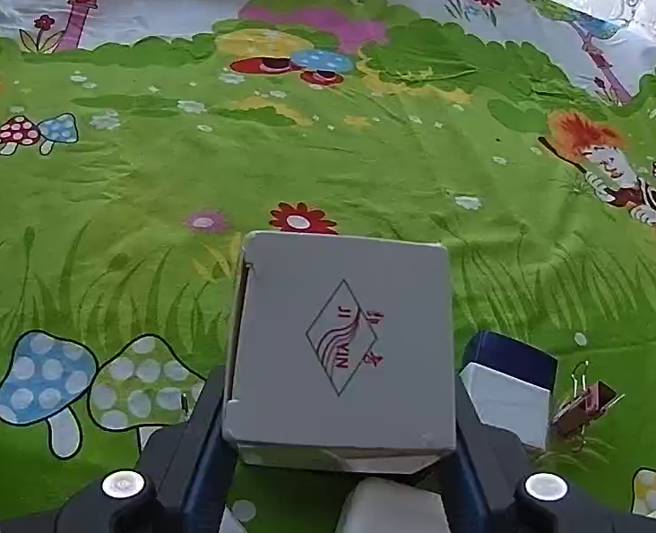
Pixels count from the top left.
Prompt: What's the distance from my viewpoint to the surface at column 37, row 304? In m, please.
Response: 0.248 meters

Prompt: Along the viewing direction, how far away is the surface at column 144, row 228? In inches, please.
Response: 11.7 inches

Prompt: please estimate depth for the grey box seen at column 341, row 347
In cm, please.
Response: 9.7 centimeters

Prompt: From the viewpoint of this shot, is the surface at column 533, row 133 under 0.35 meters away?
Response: No

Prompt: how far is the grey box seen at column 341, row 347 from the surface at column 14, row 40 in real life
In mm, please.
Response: 423 millimeters

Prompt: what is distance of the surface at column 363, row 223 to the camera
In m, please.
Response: 0.343 meters

